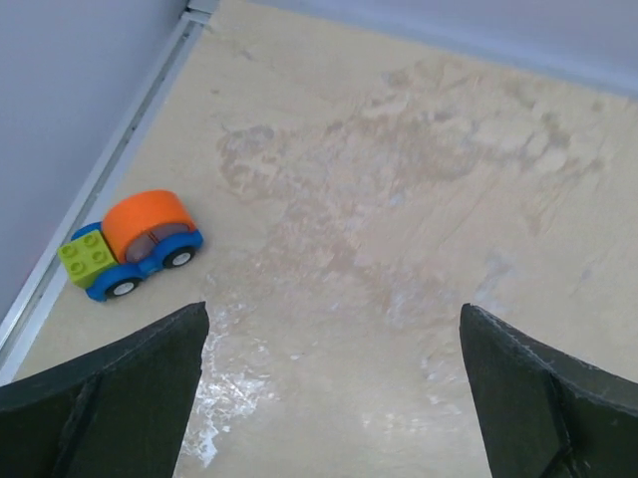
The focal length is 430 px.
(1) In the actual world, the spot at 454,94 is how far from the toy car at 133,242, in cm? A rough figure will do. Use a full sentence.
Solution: The vector from the spot at 454,94 to the toy car at 133,242 has a length of 35 cm.
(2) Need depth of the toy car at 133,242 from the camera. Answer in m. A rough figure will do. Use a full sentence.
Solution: The toy car at 133,242 lies at roughly 0.33 m from the camera.
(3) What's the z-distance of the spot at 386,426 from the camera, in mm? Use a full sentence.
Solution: The distance between the lens and the spot at 386,426 is 325 mm.
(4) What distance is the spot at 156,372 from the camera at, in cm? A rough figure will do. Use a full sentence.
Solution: The camera sees the spot at 156,372 at a depth of 11 cm.
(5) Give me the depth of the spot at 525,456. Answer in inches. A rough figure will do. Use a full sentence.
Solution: Seen from the camera, the spot at 525,456 lies at a depth of 3 in.
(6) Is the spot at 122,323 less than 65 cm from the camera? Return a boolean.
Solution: True
